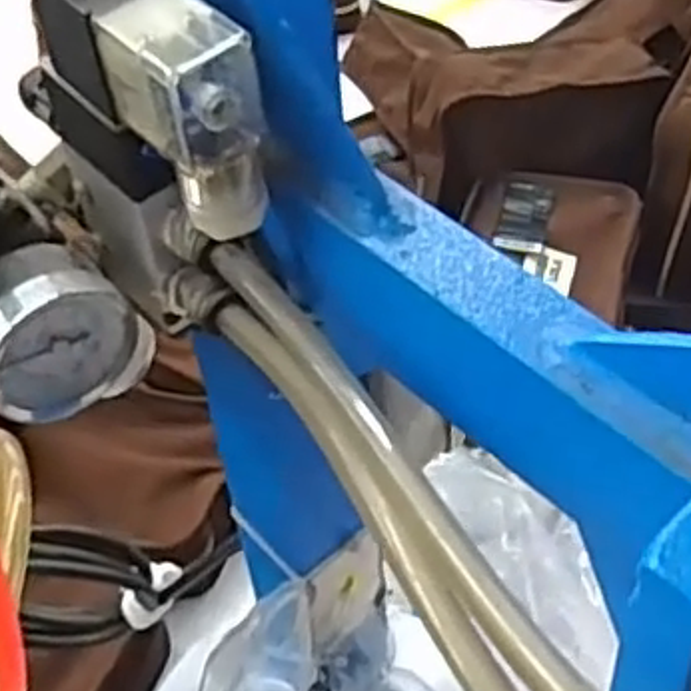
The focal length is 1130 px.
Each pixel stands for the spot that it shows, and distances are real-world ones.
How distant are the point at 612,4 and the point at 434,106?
277 mm

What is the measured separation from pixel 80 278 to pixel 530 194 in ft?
1.83

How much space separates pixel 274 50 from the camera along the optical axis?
25.4 centimetres

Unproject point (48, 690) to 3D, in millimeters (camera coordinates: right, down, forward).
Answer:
(-160, 186, 651)

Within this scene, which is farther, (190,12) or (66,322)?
(66,322)

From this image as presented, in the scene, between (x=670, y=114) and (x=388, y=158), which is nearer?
(x=670, y=114)

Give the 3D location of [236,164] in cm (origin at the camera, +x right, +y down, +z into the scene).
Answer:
(-2.4, -4.0, 25.0)

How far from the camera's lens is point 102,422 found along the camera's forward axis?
70.6cm

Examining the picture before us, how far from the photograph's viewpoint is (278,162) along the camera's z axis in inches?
10.49

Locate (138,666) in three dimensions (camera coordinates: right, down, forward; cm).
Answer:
(-11.4, 17.8, 66.4)

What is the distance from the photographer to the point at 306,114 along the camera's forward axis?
0.26 metres

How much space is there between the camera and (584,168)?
932 mm

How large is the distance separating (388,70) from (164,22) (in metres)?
0.73

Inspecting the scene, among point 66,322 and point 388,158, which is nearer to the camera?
point 66,322

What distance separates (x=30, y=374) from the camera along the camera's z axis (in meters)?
0.30

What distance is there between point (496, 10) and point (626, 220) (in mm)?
464

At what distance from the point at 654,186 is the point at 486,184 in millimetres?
121

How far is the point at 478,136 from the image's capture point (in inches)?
31.45

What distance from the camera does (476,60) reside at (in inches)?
31.60

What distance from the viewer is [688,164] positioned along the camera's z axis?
0.76m

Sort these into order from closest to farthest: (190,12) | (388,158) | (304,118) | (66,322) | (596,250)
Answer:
(190,12), (304,118), (66,322), (596,250), (388,158)

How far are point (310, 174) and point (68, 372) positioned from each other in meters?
0.09

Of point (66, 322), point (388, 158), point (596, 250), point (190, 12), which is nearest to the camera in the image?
point (190, 12)
